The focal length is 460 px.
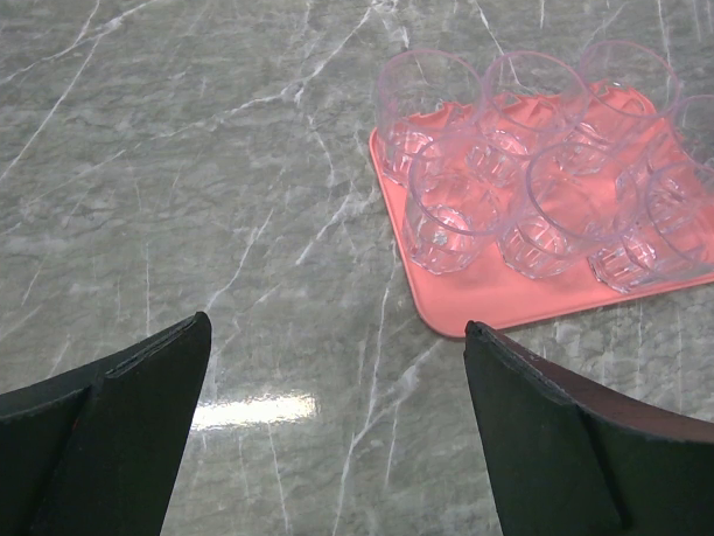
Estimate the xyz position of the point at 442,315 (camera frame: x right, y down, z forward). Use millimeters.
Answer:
(70, 39, 374)

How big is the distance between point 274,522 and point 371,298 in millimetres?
179

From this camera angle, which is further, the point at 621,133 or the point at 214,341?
the point at 621,133

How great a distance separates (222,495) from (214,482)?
0.010 m

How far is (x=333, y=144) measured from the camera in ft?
1.442

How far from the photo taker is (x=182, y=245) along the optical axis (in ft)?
1.267

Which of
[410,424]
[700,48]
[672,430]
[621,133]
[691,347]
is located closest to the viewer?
[672,430]

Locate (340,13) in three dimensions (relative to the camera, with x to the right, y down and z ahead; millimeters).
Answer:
(-19, -285, 513)

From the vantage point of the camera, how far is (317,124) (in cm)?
44.8

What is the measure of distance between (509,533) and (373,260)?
296 millimetres

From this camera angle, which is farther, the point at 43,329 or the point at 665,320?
the point at 665,320

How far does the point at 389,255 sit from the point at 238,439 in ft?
0.622

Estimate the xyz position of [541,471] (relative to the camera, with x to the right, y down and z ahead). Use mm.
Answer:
(36, 39, 87)

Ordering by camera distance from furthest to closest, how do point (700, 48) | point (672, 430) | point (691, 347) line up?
1. point (700, 48)
2. point (691, 347)
3. point (672, 430)

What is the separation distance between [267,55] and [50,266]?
0.966 feet

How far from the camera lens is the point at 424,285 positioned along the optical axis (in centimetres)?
38.4

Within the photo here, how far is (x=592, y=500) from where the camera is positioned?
0.225ft

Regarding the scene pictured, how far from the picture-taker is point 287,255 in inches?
15.33

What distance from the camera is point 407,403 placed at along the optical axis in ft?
1.137

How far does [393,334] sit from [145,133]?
0.981 feet

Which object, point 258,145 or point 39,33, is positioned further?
point 39,33

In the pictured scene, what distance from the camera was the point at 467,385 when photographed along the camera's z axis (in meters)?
0.355

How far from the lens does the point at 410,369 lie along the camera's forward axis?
357 mm
